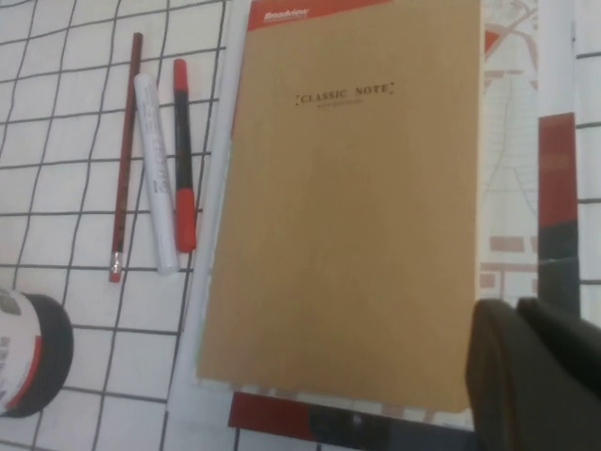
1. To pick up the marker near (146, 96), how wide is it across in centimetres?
The marker near (146, 96): about 1.6 cm.
